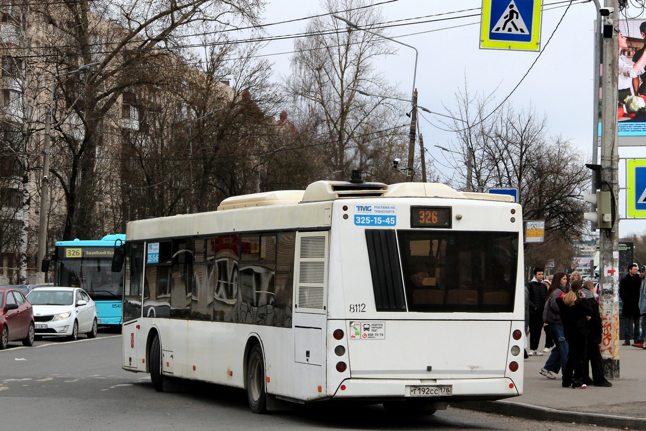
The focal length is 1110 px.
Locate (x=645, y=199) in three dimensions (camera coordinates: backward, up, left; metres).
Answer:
(-19.34, 0.28, -5.66)

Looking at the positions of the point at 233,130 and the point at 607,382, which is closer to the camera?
the point at 607,382

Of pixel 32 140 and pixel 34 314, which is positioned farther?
pixel 32 140

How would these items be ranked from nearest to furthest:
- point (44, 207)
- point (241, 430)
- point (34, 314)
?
point (241, 430) < point (34, 314) < point (44, 207)

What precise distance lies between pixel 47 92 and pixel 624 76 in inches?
1011

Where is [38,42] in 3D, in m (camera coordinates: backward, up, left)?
(-45.39, 7.06, 11.60)

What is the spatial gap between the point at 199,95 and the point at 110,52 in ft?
19.5

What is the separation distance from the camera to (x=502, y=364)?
12414 mm

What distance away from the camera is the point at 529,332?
23.5m

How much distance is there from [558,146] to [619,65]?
18.4m

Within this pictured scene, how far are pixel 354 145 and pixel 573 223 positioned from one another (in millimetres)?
18238

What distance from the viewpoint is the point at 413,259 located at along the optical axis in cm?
1227

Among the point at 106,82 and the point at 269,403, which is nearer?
the point at 269,403

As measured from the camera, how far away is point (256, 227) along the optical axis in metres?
13.9

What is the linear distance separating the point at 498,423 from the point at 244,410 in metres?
3.24

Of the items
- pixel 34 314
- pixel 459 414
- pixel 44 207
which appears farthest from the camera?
pixel 44 207

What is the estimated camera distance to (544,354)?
23984mm

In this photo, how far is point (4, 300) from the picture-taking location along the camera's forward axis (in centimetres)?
2751

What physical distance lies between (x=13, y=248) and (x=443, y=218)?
5833 cm

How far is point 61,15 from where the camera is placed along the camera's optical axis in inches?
1727

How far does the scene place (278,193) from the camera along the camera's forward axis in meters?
14.3

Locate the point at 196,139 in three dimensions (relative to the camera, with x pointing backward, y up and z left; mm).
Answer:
(-52561, 3583, 6004)

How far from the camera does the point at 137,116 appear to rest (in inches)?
2052
